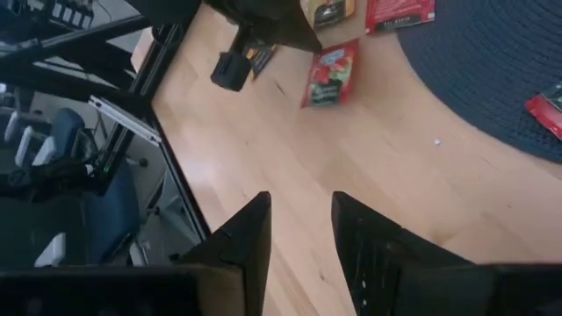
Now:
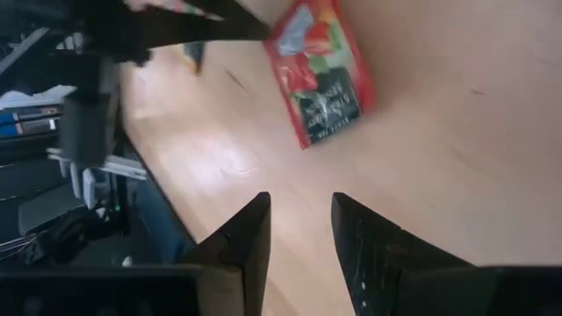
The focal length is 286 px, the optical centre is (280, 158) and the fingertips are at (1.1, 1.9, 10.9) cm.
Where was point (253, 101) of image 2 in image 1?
[286, 102]
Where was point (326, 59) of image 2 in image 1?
[337, 74]
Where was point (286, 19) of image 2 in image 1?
[331, 50]
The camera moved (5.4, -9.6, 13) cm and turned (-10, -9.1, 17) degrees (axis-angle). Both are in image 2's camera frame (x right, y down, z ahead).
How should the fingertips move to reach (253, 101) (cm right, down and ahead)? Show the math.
Match in image 1: (286, 102)
Lens distortion: small
Corrected for the turn = (286, 102) rotated by (10, 9.1, -17) degrees = (307, 41)
Disparity in y = 41 - 101 = -60 px
Pixels from centre = 41 - 158 = -117 px
Depth = (focal length * move down - pixels from centre * move ahead) / disparity = (286 * (-9.6) - (-117) * 13) / (-60) = (-2745.6 - (-1521)) / (-60) = -1224.6 / (-60) = 20.4 cm
Right of the camera = (x - centre x) * depth / focal length = (253 - 280) * 20.4 / 286 = -1.9 cm
Down from the camera = (y - centre y) * depth / focal length = (101 - 158) * 20.4 / 286 = -4.1 cm
Offset = (right, down, depth) - fingertips = (-1.9, -4.1, 20.4) - (1.1, 1.9, 10.9) = (-3.0, -6.0, 9.5) cm
Between the fingers? no
